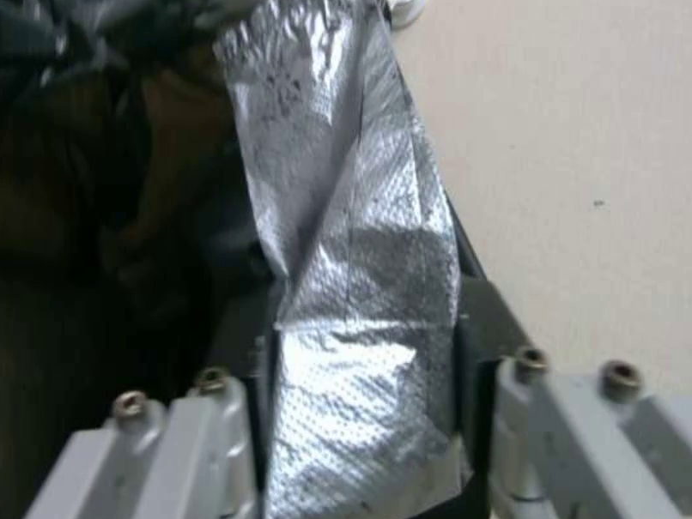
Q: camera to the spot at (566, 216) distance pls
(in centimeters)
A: Approximately 25.9 centimeters.
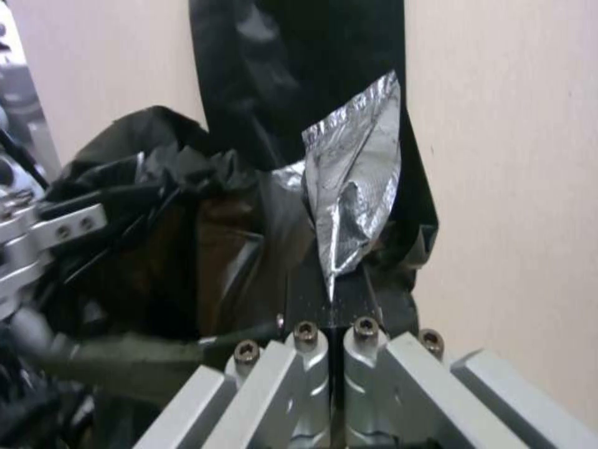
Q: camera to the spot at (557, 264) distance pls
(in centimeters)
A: Approximately 43.0 centimeters.
